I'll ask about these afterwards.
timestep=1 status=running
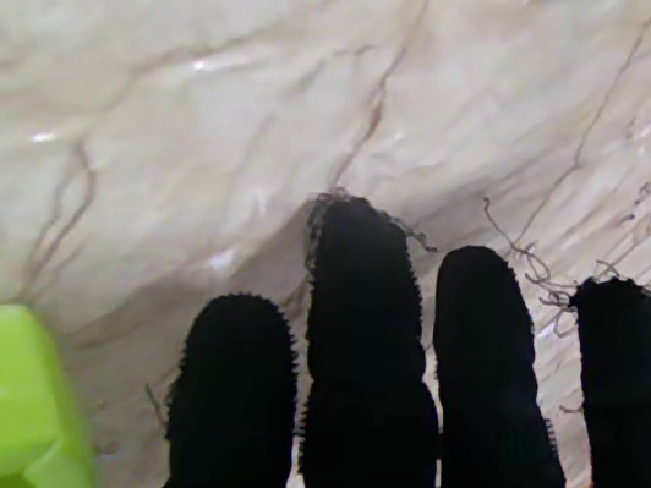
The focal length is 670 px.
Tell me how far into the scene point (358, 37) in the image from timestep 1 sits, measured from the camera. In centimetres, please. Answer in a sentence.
It's about 11.4 centimetres away.

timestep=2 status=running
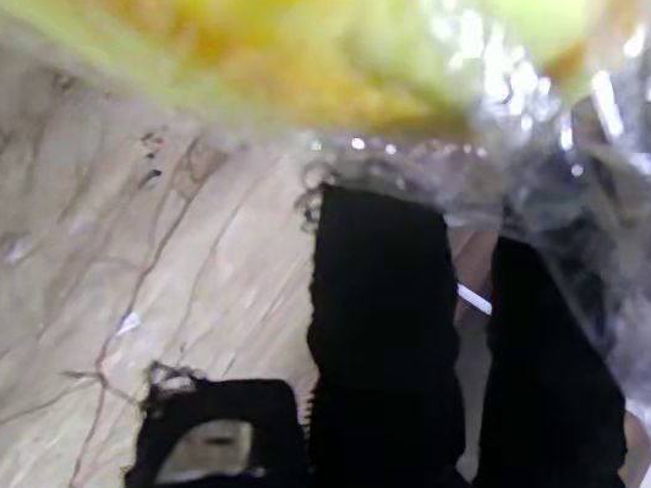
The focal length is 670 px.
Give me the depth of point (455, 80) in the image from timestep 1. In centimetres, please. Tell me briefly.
Depth: 12.9 centimetres.

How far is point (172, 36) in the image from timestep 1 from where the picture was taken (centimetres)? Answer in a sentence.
Point (172, 36) in the image from timestep 1 sits about 10.4 centimetres away.

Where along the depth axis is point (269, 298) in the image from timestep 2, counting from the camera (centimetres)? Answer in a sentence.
The camera is 32.3 centimetres from point (269, 298) in the image from timestep 2.

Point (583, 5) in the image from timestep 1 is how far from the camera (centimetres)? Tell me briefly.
Approximately 12.7 centimetres.

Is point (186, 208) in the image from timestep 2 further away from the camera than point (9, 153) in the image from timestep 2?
Yes.

